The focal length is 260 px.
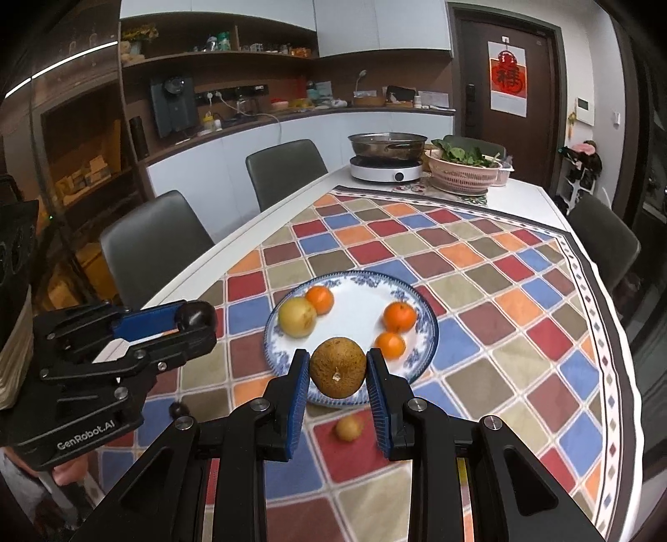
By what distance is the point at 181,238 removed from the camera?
0.77 metres

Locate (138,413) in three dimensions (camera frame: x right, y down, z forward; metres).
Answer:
(-0.077, 0.048, 0.068)

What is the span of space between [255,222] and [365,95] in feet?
6.19

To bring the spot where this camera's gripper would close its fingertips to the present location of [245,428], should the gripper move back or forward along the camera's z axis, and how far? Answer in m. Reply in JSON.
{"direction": "back", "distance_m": 0.065}

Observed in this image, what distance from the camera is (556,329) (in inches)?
10.98

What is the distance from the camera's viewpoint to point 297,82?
1.72m

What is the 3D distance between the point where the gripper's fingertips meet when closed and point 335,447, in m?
0.15

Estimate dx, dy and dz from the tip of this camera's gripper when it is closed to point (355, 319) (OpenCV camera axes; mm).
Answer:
(23, 7, 210)

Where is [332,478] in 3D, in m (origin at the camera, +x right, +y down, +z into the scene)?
(-0.004, 0.177, 0.189)

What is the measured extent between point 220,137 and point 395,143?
2.651 feet

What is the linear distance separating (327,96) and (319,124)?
2.220 ft

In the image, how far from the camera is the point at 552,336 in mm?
272

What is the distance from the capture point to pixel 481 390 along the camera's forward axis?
0.785ft

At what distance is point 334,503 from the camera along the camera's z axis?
170mm

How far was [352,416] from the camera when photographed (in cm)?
22.0

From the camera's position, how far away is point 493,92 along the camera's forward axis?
1.37 meters

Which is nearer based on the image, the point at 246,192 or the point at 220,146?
the point at 220,146

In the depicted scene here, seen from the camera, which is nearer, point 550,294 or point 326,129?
point 550,294

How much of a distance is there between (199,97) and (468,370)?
5.749 ft

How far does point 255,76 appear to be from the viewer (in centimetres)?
133.8

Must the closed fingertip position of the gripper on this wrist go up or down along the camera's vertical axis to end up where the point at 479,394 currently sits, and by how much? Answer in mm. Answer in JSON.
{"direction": "down", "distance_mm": 82}

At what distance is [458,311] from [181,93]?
1591 millimetres

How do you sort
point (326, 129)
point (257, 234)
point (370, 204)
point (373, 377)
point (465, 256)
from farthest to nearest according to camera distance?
point (326, 129), point (370, 204), point (257, 234), point (465, 256), point (373, 377)

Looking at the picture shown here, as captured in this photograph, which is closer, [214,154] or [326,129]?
[214,154]

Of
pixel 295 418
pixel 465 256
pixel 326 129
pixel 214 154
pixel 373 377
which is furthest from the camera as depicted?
pixel 326 129

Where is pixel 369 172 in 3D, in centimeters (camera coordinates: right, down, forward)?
(9.8, -35.6, 73.7)

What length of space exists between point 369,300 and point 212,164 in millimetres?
1016
